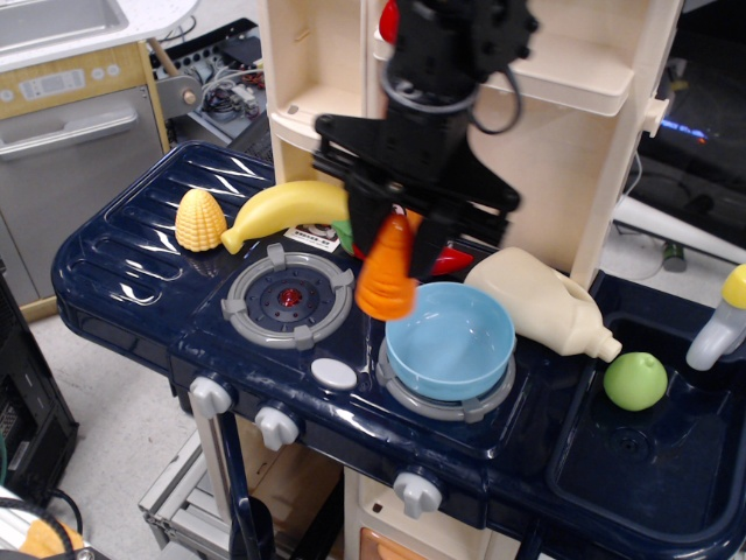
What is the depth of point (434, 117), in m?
0.287
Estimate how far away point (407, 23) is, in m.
0.266
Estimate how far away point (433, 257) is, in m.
0.343
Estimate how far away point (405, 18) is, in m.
0.266
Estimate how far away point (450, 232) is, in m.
0.326
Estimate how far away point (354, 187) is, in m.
0.332
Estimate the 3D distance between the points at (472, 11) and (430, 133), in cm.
6.2
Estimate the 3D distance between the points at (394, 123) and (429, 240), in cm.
6.3
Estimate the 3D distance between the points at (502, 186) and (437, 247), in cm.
4.3
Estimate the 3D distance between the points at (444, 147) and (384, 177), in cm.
4.7
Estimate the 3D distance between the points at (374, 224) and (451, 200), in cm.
5.2
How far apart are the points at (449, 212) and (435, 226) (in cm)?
0.9
